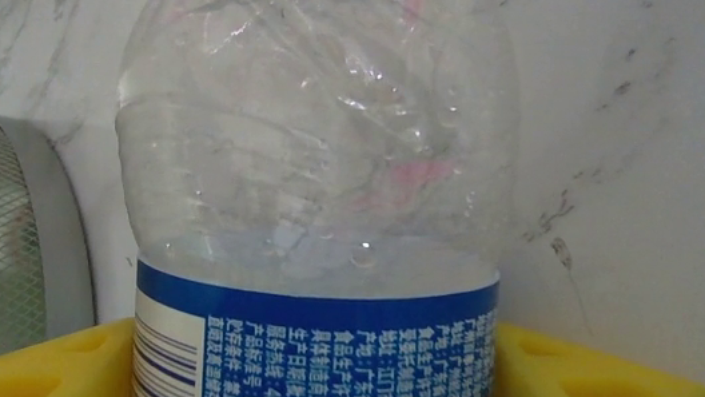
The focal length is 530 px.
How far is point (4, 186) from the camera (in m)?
0.184
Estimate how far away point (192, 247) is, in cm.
7.5
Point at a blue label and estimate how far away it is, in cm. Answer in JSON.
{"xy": [247, 376], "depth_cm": 6.6}
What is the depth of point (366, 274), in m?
0.069
